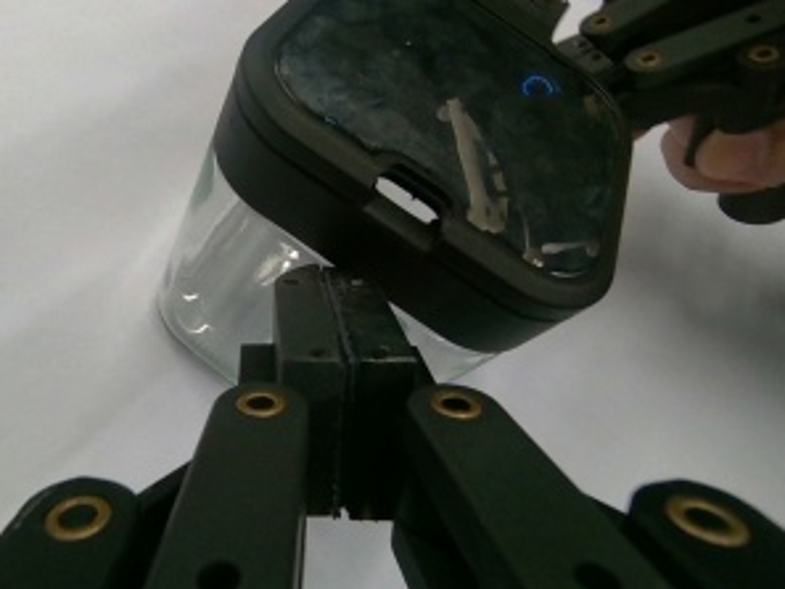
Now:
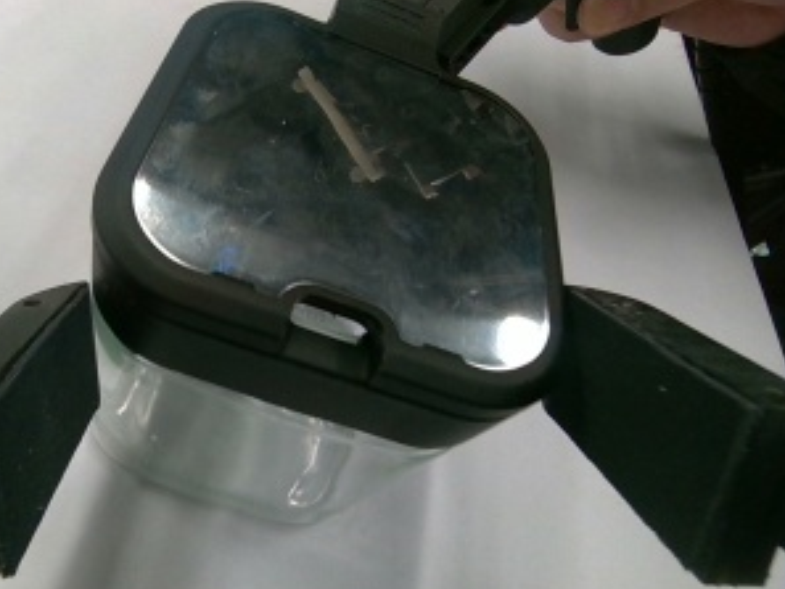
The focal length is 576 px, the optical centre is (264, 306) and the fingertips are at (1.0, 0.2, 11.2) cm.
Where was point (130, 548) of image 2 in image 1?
[146, 399]
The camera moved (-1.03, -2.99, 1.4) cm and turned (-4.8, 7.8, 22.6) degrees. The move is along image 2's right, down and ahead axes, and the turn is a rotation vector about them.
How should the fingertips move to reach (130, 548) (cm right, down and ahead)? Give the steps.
Match in image 1: (146, 399)
Lens distortion: small
Without the rotation = (146, 399) rotated by (4.8, -7.8, -22.6) degrees = (103, 408)
Parallax in y = 408 − 548 = -140 px
Pixels from centre = 408 − 306 = 102 px
Depth = (focal length × move down − pixels from centre × move ahead) ÷ parallax = (576 × (-2.99) − 102 × 1.4) ÷ (-140) = (-1722.24 − 142.8) ÷ (-140) = -1865.04 ÷ (-140) = 13.3 cm
Right of the camera = (x − centre x) × depth ÷ focal length = (130 − 264) × 13.3 ÷ 576 = -3.1 cm
Down from the camera = (y − centre y) × depth ÷ focal length = (548 − 306) × 13.3 ÷ 576 = 5.6 cm
Offset = (right, down, depth) − fingertips = (-3.1, 5.6, 13.3) − (1.0, 0.2, 11.2) = (-4.1, 5.4, 2.1) cm
Between the fingers? no
